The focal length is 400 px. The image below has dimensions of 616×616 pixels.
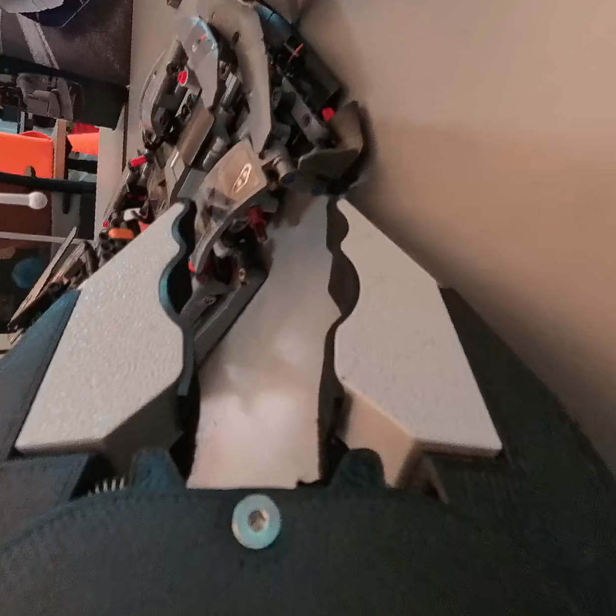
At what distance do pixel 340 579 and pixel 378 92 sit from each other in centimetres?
13.9

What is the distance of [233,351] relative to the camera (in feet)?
0.740

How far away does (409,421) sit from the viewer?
0.232 ft

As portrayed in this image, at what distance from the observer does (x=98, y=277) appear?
90 millimetres

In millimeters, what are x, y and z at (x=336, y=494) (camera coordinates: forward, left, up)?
(58, -3, -23)

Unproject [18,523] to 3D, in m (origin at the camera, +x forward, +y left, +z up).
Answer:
(0.053, 0.038, -0.028)

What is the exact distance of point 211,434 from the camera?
251 mm

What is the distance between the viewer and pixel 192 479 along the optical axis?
274 mm

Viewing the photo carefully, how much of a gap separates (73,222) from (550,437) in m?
1.367

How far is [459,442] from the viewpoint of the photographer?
0.069m

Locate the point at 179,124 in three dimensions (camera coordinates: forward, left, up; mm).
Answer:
(175, 63, 89)

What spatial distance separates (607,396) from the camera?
9.8 cm

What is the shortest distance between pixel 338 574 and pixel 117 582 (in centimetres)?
2.4

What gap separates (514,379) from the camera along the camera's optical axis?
0.260 ft

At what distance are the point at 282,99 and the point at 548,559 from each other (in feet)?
0.478

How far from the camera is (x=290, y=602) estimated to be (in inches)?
1.91
